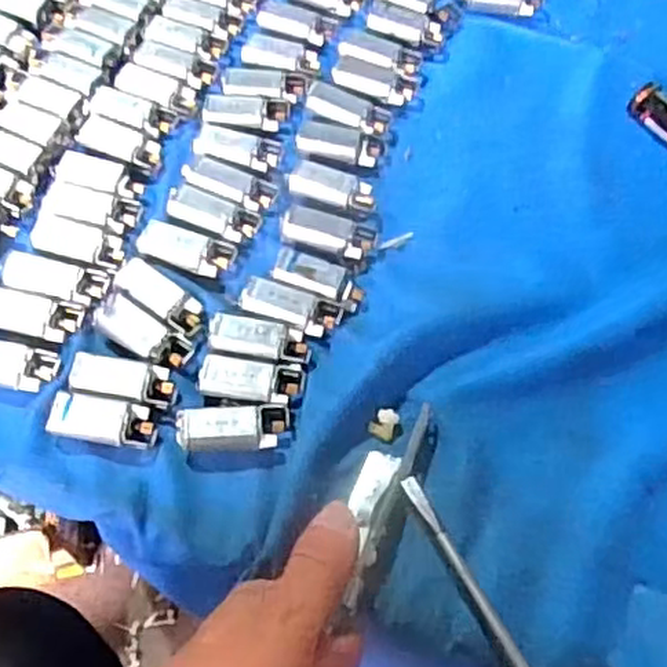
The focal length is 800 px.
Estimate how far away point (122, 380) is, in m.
0.358
